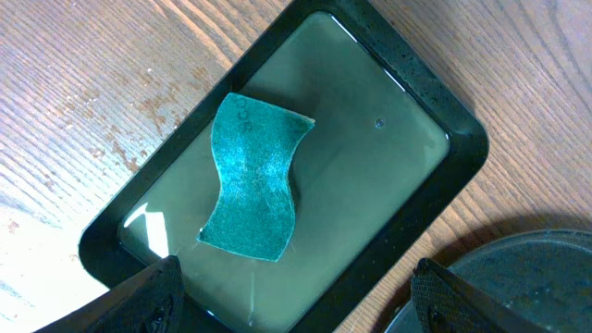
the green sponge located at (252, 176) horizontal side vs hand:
left
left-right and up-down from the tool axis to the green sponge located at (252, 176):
left by 0.033 m, then down by 0.032 m
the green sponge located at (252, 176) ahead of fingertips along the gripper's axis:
0.127 m
